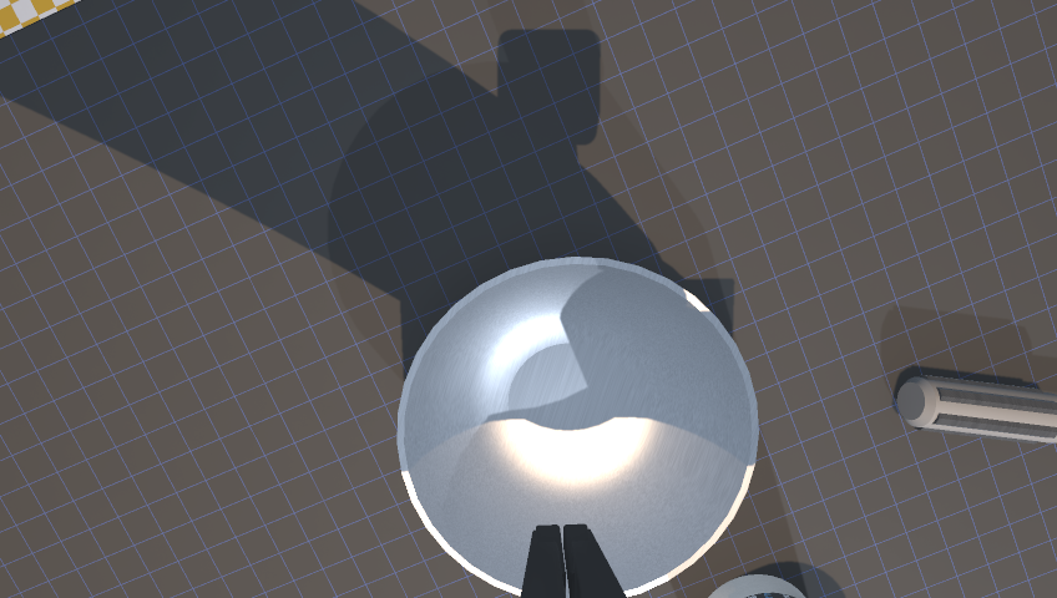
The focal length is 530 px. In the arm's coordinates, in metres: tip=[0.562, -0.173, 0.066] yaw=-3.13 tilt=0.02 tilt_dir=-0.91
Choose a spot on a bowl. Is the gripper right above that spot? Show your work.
Bowl: at (578, 421)
Where the gripper would land: (547, 407)
Error right in the image ≈ 0.017 m
Error up in the image ≈ -0.008 m
Image right, in the arm's axes = (cos(yaw), sin(yaw)) = (cos(-3.13), sin(-3.13)) = (-1.000, -0.012)
Image up, in the arm's axes = (-sin(yaw), cos(yaw)) = (0.012, -1.000)
Move = error right × image right + error up × image up = 0.017 × (-1.000, -0.012) + (-0.008) × (0.012, -1.000) = (-0.017, 0.008) m
New position = tip + move = (0.562, -0.173) + (-0.017, 0.008) = (0.545, -0.165) m
Length of the move = √((-0.017)² + 0.008²) = 0.019 m
Lined up (within 0.02 m)? 0.019 < 0.02, so yes
